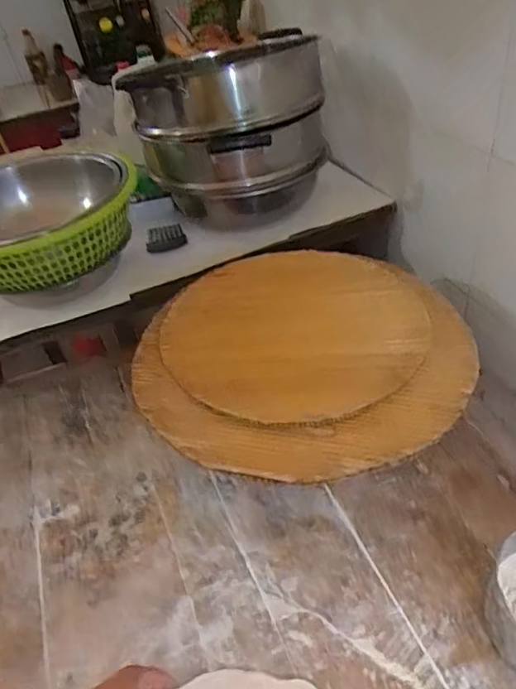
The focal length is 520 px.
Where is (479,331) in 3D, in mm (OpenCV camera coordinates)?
(374, -22, 878)

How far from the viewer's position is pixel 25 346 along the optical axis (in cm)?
88.4

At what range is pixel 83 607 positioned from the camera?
2.070 feet

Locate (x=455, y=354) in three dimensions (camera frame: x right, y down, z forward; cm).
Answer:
(25.0, 1.3, 65.9)

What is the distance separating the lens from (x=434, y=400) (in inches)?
24.05

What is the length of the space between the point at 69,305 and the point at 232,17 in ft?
2.501

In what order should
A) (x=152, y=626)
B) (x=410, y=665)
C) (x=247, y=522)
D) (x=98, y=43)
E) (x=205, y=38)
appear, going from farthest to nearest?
1. (x=98, y=43)
2. (x=205, y=38)
3. (x=247, y=522)
4. (x=152, y=626)
5. (x=410, y=665)

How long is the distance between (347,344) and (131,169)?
511 mm

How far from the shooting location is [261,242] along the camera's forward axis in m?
1.013

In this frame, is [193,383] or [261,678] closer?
[261,678]

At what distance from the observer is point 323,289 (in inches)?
31.38

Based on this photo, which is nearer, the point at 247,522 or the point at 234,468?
the point at 234,468

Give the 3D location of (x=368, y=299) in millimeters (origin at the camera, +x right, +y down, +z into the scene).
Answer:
(164, -67, 771)

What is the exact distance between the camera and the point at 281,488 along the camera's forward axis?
2.352 feet

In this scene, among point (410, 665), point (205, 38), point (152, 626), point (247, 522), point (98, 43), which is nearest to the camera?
point (410, 665)

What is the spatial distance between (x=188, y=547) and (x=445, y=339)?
43.3cm

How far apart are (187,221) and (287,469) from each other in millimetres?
698

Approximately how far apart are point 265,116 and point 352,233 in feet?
1.040

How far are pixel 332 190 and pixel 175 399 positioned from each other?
58.5 centimetres

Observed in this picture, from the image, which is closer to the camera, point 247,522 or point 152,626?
point 152,626

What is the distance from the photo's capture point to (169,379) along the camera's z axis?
674 millimetres

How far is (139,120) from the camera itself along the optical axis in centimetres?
92.9

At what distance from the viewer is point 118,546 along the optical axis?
680mm
